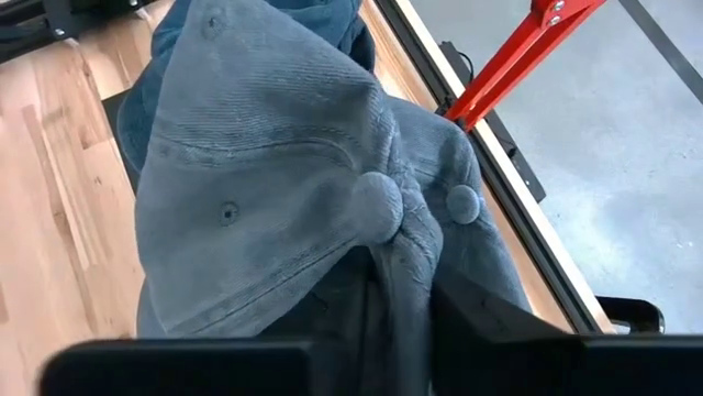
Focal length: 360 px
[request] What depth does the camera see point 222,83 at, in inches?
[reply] About 4.1 in.
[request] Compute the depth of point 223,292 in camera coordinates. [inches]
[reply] About 4.8 in.
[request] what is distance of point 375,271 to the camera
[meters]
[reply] About 0.093 m.
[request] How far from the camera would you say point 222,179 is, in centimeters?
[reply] About 11.7 cm.
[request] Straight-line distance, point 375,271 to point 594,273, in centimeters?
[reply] About 133.8 cm.
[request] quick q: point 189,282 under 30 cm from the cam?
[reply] Yes.
